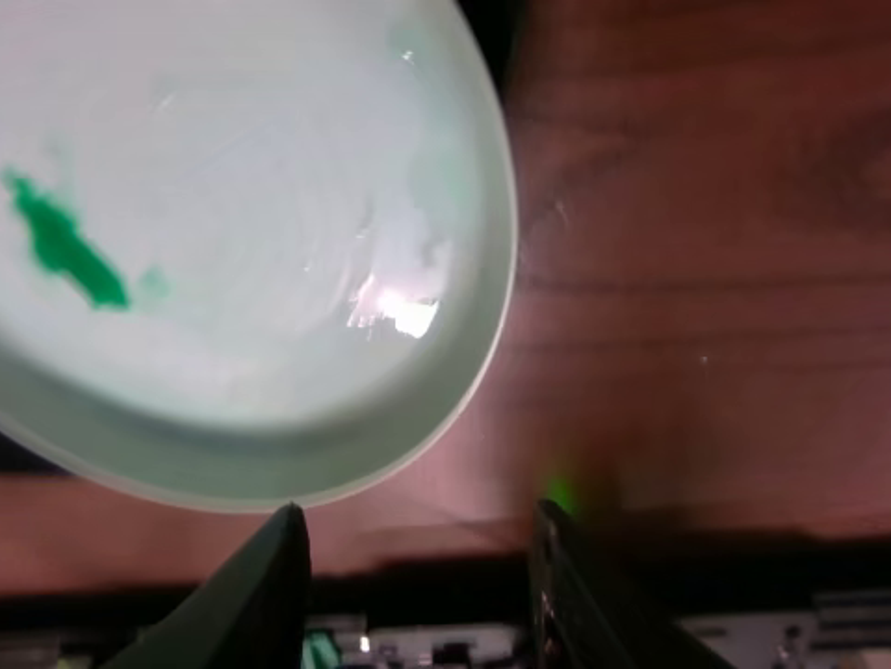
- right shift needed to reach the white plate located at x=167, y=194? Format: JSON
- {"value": false}
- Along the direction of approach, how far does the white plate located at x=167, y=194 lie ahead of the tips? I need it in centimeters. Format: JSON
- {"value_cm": 8.9}
